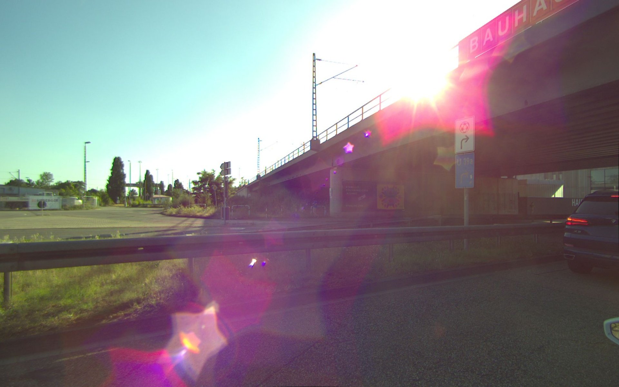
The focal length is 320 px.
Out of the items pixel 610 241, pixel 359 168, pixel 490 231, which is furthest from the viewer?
pixel 359 168

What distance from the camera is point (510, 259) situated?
24.3 feet

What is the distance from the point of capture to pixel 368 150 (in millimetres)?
24872

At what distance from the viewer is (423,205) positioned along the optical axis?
35197mm

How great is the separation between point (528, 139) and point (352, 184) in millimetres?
15258

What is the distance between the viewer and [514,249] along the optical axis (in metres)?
8.26

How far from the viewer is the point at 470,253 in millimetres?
7470

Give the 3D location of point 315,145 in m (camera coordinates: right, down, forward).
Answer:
(0.30, -4.52, 30.01)

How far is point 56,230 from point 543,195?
54.6 m

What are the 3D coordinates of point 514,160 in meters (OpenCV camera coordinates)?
(18.88, -3.19, 29.53)

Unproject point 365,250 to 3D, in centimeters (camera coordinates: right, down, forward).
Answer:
(126, 124, 751)

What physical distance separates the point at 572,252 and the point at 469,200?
34.9 meters

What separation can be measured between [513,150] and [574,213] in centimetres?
1947

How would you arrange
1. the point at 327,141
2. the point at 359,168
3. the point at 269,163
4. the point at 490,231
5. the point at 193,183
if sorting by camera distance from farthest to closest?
the point at 269,163 → the point at 193,183 → the point at 359,168 → the point at 327,141 → the point at 490,231

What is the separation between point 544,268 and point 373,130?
17932 millimetres

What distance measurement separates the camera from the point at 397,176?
1323 inches

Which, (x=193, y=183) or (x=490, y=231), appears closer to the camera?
(x=490, y=231)

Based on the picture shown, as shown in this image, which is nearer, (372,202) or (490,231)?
(490,231)

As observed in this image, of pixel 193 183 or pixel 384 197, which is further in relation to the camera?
pixel 193 183

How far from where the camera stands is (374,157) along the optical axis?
2758 centimetres

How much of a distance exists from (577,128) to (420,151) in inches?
369

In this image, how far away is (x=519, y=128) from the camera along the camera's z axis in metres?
15.9

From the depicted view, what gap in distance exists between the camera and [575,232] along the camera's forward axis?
20.7 feet
